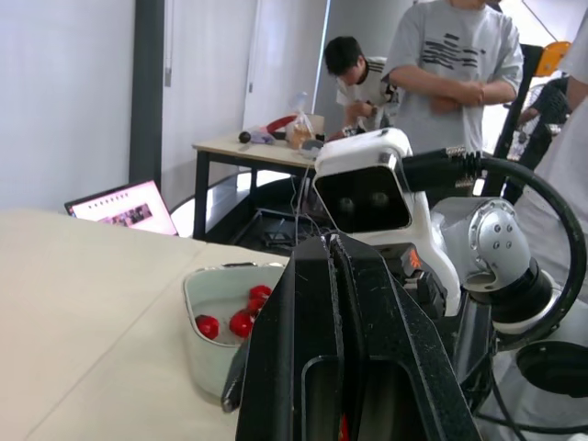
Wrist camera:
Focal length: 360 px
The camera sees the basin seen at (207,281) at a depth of 42.6 centimetres.
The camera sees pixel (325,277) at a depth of 7.1 centimetres.
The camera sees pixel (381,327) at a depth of 6.2 centimetres.
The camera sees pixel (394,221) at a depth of 17.8 centimetres.
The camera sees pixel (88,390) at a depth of 33.6 centimetres.
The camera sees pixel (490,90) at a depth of 113.7 centimetres.
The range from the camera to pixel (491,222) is 25.6 centimetres.
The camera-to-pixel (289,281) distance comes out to 7.1 centimetres.
